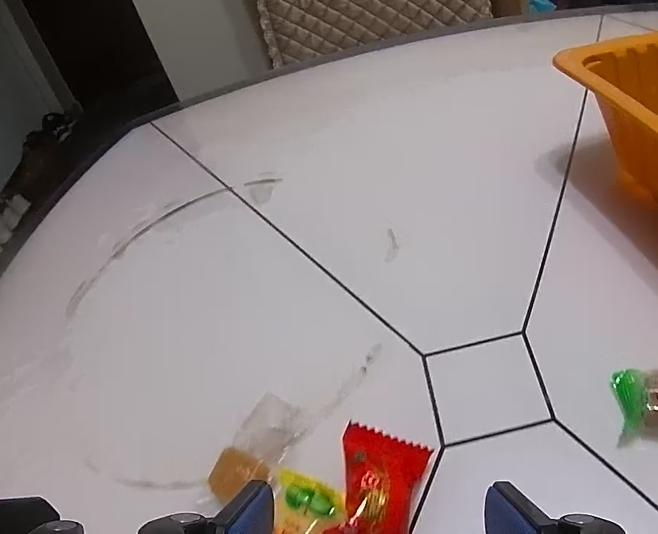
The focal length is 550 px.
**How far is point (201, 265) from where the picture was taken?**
32.8 centimetres.

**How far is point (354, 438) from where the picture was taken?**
19.1 centimetres.

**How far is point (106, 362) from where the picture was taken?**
29.5 centimetres.

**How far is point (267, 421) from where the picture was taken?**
23.7 centimetres.

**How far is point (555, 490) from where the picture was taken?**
17.9 centimetres.

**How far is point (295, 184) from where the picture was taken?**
35.9 centimetres.

